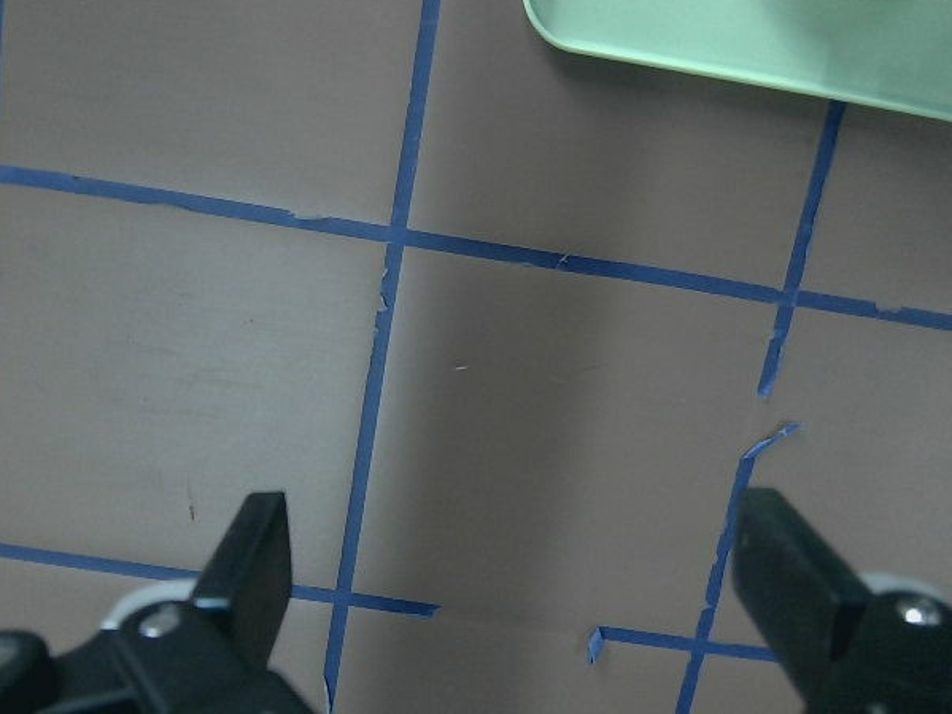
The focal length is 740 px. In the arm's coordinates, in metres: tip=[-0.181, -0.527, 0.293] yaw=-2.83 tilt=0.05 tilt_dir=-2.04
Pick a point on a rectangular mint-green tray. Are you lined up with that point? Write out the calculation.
Rectangular mint-green tray: at (738, 15)
Spot straight below the gripper: (468, 314)
Error right in the image ≈ 0.152 m
Error up in the image ≈ 0.164 m
Image right, in the arm's axes = (cos(yaw), sin(yaw)) = (cos(-2.83), sin(-2.83)) = (-0.952, -0.307)
Image up, in the arm's axes = (-sin(yaw), cos(yaw)) = (0.307, -0.952)
Move = error right × image right + error up × image up = 0.152 × (-0.952, -0.307) + 0.164 × (0.307, -0.952) = (-0.094, -0.203) m
New position = tip + move = (-0.181, -0.527) + (-0.094, -0.203) = (-0.275, -0.730) m
Length of the move = √((-0.094)² + (-0.203)²) = 0.224 m
Lined up (within 0.02 m)? 0.224 ≥ 0.02, so no
